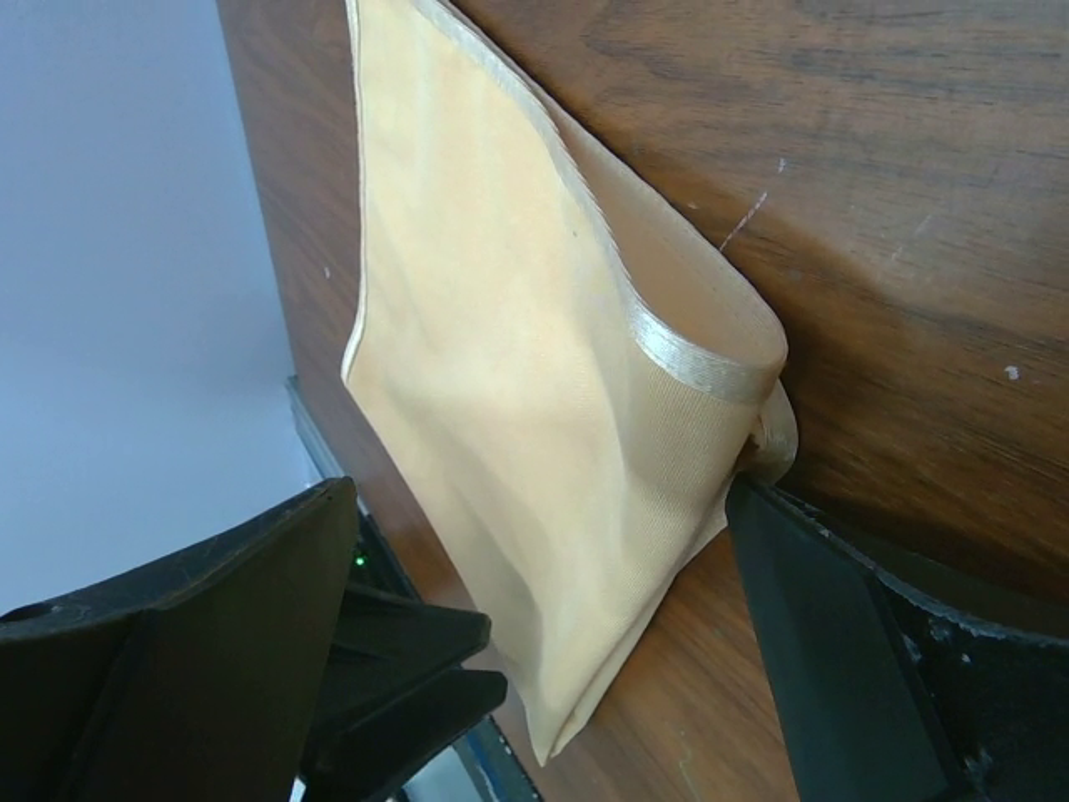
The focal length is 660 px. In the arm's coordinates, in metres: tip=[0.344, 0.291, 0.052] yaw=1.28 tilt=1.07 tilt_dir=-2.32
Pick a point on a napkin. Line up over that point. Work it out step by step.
Napkin: at (503, 368)
Spot straight below the gripper: (621, 463)
Offset right in the picture ~ -0.087 m
Offset up in the picture ~ -0.012 m (measured in the arm's xy plane; from this camera angle, the point appears above the landing spot)
Picture right, in the arm's axes = (cos(yaw), sin(yaw)) = (cos(1.28), sin(1.28)) = (0.287, 0.958)
Picture up, in the arm's axes = (-sin(yaw), cos(yaw)) = (-0.958, 0.287)
Move = offset right * picture right + offset up * picture up = -0.087 * (0.287, 0.958) + (-0.012) * (-0.958, 0.287) = (-0.013, -0.087) m
Goal = tip + move = (0.344, 0.291) + (-0.013, -0.087) = (0.331, 0.204) m
Distance to move = sqrt((-0.013)**2 + (-0.087)**2) = 0.088 m
Lined up before moving (within 0.02 m)? 0.088 >= 0.02, so no
